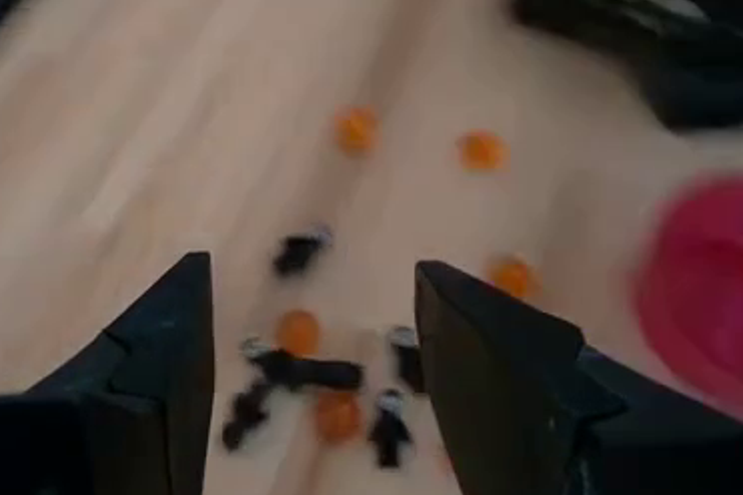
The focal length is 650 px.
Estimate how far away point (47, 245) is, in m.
0.37
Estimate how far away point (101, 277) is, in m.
0.36
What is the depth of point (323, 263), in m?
0.36
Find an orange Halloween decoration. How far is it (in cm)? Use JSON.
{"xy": [337, 413], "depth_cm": 31.1}
